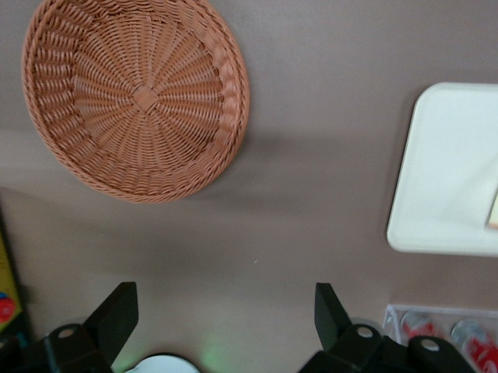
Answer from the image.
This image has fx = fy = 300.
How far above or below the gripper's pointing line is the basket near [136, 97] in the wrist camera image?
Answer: up 139 millimetres
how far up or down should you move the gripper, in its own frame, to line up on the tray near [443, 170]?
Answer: up 33 millimetres
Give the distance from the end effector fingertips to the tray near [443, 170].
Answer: 439 millimetres
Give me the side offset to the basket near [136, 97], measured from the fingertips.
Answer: left 149 millimetres
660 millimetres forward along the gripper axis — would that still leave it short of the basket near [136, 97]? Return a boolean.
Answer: false
